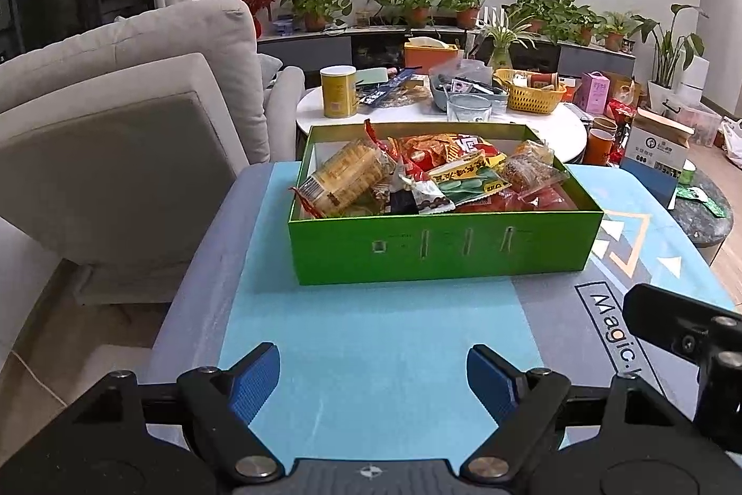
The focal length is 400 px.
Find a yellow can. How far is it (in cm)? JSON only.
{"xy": [339, 91], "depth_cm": 86.7}
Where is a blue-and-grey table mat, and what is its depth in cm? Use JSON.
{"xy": [371, 354], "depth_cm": 29.4}
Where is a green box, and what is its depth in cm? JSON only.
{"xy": [445, 248], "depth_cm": 32.8}
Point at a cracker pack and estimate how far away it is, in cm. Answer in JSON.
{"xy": [345, 176], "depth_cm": 33.5}
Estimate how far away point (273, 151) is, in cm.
75.9
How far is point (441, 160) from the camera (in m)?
0.392
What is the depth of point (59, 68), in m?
0.394
